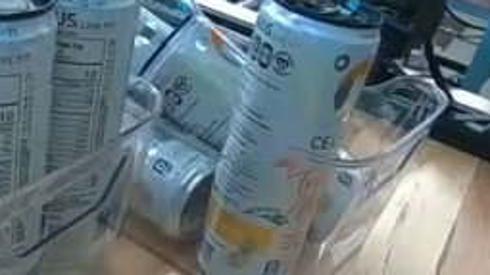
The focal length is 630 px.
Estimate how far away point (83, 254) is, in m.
0.298
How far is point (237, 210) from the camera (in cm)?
31.2
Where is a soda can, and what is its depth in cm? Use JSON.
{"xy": [318, 29], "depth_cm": 24.8}
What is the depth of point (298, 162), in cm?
28.7
